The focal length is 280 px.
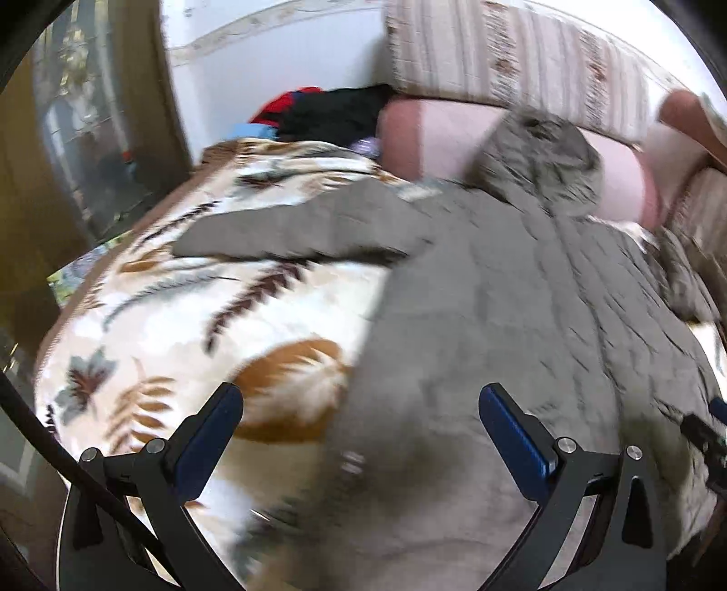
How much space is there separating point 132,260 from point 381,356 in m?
0.52

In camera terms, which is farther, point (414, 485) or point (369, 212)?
point (369, 212)

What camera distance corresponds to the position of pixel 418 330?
0.827 feet

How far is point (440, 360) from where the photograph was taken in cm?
23.0

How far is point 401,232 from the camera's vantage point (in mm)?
336

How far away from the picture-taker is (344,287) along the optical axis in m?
0.34

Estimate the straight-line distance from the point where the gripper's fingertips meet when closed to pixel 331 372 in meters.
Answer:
0.14

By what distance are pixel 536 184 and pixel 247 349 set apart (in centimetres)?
58.2

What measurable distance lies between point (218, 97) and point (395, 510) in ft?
4.29

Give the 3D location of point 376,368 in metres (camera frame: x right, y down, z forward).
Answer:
(0.012, 0.054, 0.229)

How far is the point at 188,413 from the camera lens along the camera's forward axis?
218 mm

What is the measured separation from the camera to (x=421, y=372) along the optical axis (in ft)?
0.73

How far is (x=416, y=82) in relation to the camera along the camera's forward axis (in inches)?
19.14

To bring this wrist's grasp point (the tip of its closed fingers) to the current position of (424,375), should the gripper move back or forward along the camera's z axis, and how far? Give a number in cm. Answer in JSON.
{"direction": "forward", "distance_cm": 9.1}

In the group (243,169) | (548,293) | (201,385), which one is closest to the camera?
(201,385)

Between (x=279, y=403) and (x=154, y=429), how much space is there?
0.466ft

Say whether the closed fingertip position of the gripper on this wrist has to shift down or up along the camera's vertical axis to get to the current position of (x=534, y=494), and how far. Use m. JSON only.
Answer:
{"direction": "down", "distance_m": 0.022}

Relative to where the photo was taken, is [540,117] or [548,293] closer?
[548,293]

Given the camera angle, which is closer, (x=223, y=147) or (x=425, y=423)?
(x=425, y=423)

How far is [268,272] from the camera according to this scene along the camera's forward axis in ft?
1.17

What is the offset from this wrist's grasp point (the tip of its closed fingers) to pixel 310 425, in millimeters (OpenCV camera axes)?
(-44, 69, 90)

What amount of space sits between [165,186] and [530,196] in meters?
1.22

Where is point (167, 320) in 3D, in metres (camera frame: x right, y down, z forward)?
(-0.258, 0.022, 0.308)

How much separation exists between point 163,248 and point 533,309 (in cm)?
59.6

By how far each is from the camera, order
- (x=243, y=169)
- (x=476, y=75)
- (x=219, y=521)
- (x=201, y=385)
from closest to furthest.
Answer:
(x=219, y=521), (x=201, y=385), (x=476, y=75), (x=243, y=169)

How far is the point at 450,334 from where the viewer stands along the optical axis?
0.811 feet

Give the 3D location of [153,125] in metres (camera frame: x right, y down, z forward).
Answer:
(-0.800, -0.685, 0.680)
